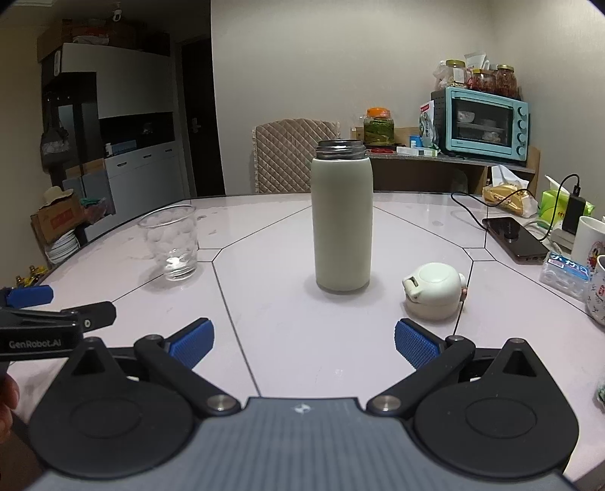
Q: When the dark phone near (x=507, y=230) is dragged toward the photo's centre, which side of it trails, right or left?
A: right
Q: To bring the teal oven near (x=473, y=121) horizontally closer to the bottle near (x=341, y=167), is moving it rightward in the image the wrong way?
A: yes
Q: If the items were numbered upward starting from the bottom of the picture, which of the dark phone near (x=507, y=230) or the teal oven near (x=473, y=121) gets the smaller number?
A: the dark phone
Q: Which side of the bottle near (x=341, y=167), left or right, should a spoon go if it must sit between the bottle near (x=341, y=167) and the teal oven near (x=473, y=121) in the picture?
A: right
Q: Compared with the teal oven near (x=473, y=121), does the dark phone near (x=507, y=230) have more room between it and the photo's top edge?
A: yes
